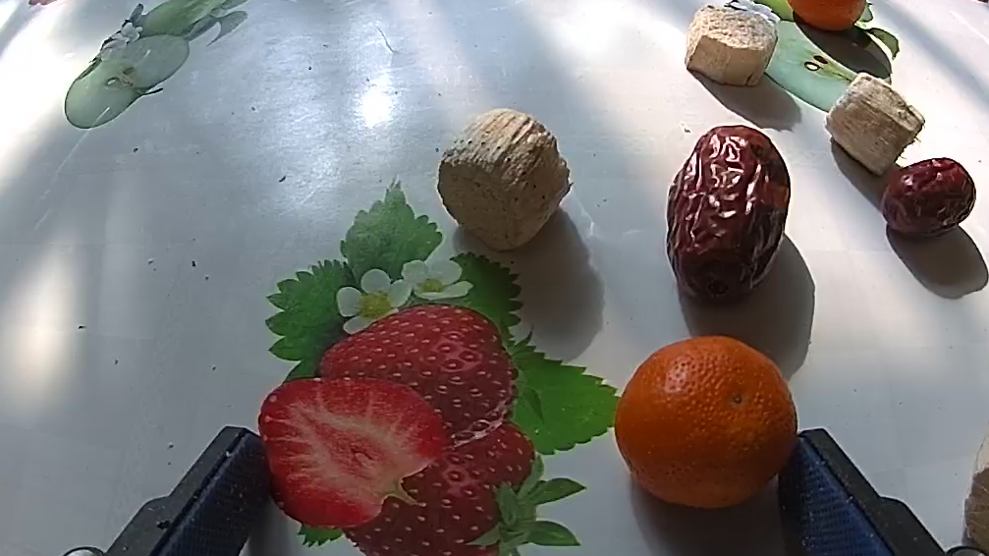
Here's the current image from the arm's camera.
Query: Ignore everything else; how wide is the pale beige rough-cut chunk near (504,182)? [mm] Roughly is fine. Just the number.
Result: 26
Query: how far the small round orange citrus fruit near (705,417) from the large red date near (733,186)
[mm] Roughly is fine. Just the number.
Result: 54
